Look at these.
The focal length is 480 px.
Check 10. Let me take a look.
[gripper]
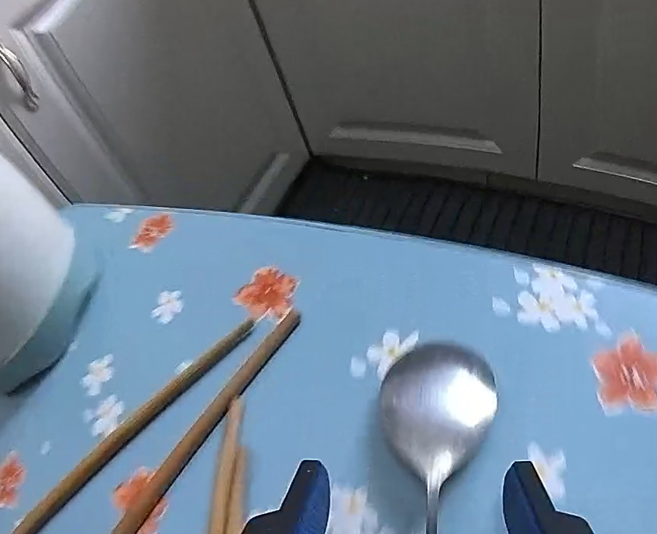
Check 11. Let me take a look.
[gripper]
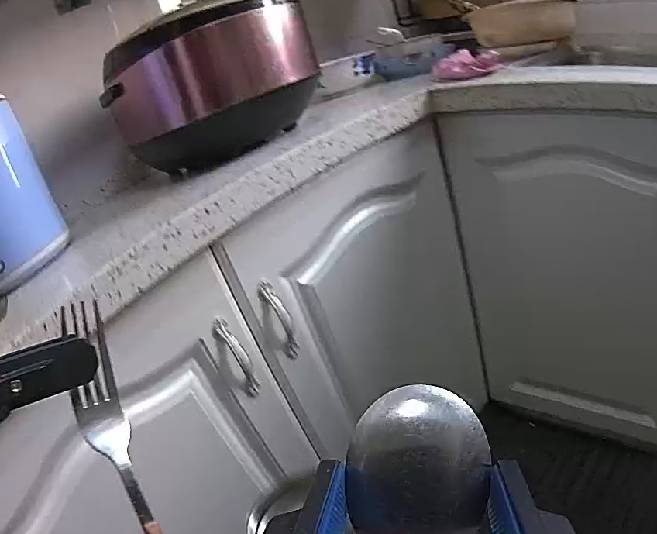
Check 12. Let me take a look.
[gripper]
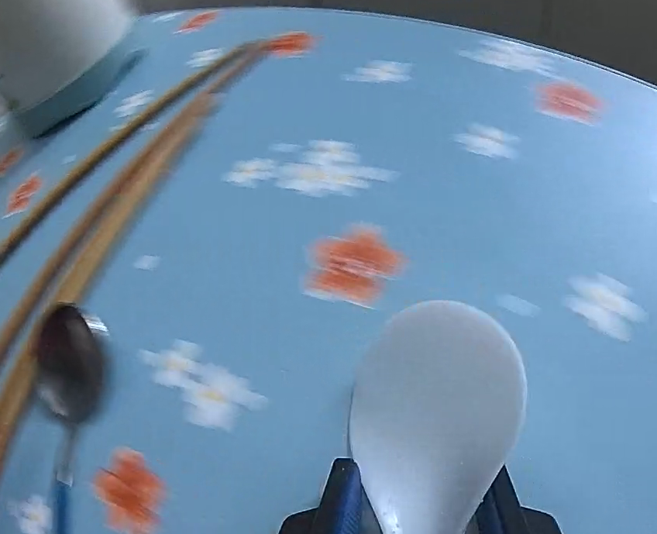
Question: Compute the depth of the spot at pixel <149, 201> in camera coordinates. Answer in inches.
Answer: 8.0 inches

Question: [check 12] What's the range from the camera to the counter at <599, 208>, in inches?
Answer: 6.0 inches

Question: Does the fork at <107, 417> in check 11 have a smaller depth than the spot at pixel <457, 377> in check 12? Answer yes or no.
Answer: no

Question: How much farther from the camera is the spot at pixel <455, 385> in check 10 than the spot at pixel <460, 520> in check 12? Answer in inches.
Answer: 1.9 inches

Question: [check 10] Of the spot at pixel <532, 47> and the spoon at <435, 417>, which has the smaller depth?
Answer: the spoon at <435, 417>

